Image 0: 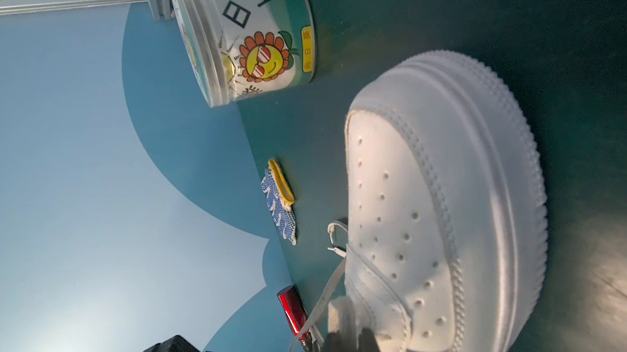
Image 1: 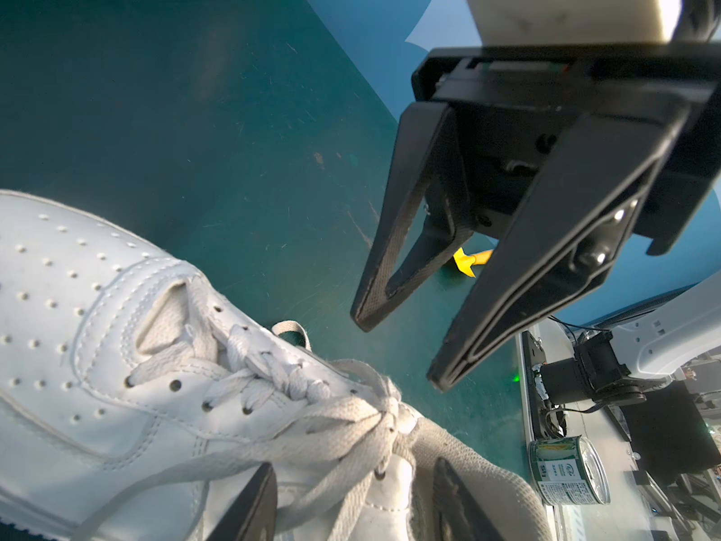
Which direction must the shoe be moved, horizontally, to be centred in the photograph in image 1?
right
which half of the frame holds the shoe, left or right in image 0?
right
